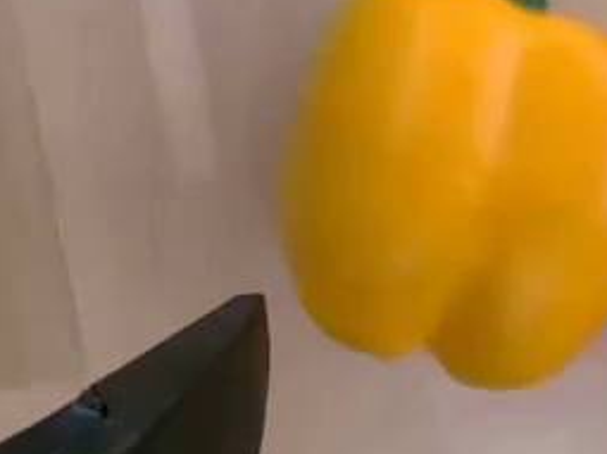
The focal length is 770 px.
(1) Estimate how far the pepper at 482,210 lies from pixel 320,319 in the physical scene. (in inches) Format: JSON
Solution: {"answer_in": 1.5}
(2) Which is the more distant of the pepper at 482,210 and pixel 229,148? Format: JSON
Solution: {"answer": "pixel 229,148"}
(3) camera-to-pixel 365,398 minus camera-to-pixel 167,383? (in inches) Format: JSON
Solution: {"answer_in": 5.1}
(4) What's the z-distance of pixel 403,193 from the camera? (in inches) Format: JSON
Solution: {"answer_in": 5.1}
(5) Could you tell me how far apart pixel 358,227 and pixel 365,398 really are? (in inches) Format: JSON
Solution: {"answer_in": 3.4}
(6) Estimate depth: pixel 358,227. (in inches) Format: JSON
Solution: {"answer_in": 5.3}
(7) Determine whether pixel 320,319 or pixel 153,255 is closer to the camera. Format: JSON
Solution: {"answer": "pixel 320,319"}
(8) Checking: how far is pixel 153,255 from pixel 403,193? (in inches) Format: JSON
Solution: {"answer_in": 3.9}
